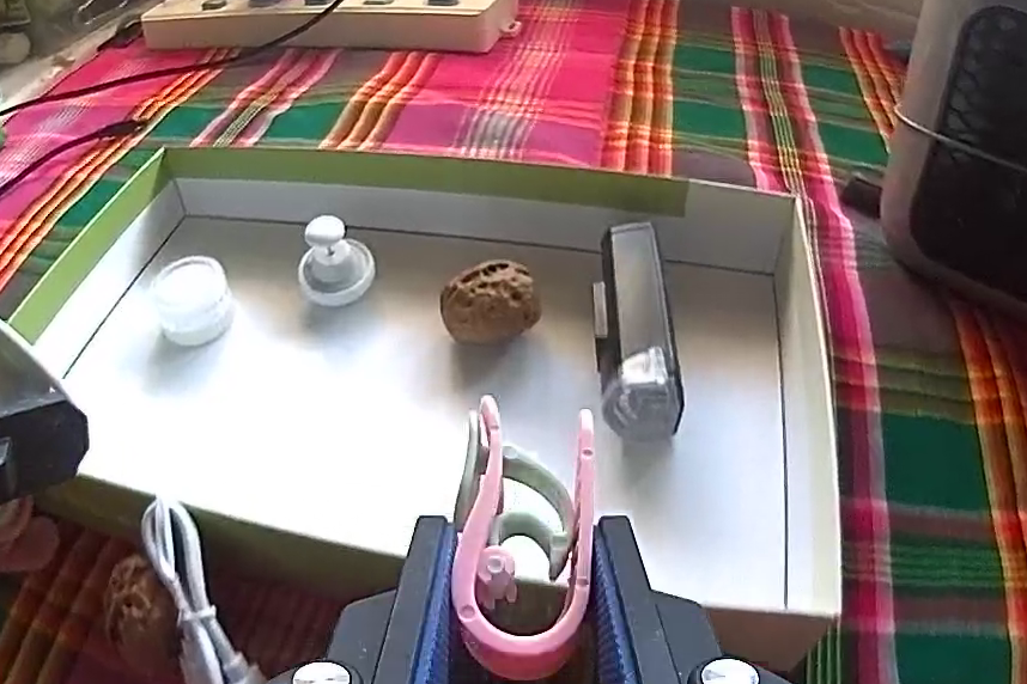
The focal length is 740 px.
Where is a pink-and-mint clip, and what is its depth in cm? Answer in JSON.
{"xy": [482, 563], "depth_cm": 10.6}
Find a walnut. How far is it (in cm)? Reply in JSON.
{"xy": [490, 304], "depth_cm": 21.2}
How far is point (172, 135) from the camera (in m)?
0.341
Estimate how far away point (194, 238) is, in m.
0.271
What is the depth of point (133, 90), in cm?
39.3
